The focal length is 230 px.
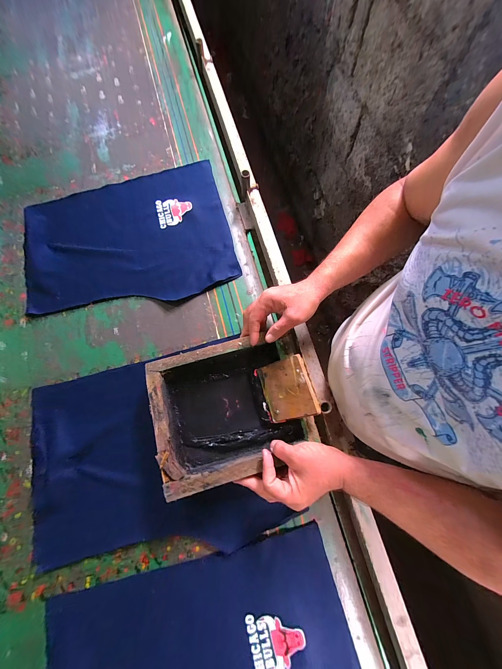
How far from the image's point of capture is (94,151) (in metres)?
0.626

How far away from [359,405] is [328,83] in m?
1.184

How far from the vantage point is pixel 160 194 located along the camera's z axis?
0.578 m

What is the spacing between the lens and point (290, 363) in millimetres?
404

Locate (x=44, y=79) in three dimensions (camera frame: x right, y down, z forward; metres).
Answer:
(-0.619, -0.765, 0.699)

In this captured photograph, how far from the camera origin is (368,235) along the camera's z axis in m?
0.381

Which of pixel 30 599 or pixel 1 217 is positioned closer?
pixel 30 599

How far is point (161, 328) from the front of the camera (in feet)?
1.655

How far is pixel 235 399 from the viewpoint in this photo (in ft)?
1.493

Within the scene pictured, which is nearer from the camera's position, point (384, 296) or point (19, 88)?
point (384, 296)

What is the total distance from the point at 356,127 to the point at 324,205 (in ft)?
1.232

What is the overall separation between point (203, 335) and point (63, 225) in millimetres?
454

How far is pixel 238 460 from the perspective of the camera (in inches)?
15.30

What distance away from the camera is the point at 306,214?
1.513 metres

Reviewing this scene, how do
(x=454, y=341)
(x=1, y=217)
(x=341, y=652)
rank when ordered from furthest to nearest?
1. (x=1, y=217)
2. (x=341, y=652)
3. (x=454, y=341)

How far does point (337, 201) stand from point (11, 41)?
1.240m

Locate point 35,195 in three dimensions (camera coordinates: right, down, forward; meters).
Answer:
(-0.557, -0.359, 0.603)

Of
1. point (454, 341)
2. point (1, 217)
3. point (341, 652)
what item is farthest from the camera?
point (1, 217)

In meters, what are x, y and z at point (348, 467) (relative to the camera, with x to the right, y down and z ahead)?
(0.143, 0.195, 0.340)

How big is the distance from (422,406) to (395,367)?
0.054 m

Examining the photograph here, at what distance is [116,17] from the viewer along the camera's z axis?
0.758 meters

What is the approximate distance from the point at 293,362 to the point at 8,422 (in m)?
0.578
